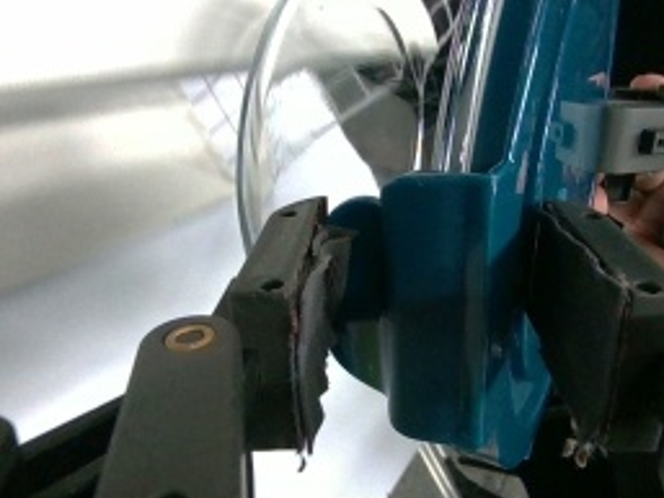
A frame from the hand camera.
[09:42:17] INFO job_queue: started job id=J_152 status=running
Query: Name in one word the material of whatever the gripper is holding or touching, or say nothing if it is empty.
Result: Plastic
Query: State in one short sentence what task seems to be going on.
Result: The gripper seems to be grasping part of a plastic object.
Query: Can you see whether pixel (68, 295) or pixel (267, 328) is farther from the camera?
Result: pixel (68, 295)
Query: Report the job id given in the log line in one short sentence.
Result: The job id is J_152.
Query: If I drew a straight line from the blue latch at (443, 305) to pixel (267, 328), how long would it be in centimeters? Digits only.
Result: 3.3
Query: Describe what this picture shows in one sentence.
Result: A close-up view shows black gripper jaws with worn pads around a glossy teal plastic part, with clear curved plastic behind it and part of a hand at the right edge.
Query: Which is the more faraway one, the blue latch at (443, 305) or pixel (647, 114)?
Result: pixel (647, 114)
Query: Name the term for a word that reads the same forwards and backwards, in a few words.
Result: A palindrome
